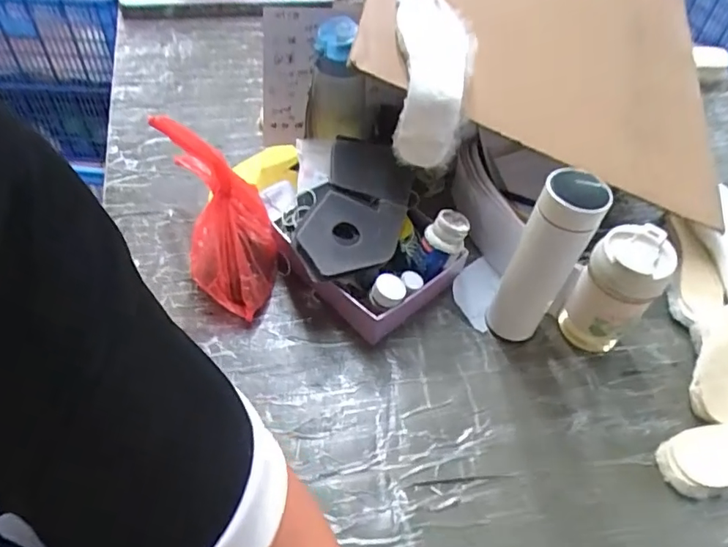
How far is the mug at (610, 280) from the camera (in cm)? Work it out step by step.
Endpoints: (652, 224), (586, 351)
Physical size ≈ 17.2 cm
Size in the image = sqrt((652 - 586)^2 + (351 - 224)^2) = 143 px
Focal length ≈ 540 px
Depth = focal length * physical size / size in the image = 540 * 17.2 / 143 = 65.0 cm
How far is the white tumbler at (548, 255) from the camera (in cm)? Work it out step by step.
Endpoints: (589, 173), (496, 335)
Physical size ≈ 21.7 cm
Size in the image = sqrt((589 - 496)^2 + (335 - 173)^2) = 187 px
Depth = focal length * physical size / size in the image = 540 * 21.7 / 187 = 62.7 cm
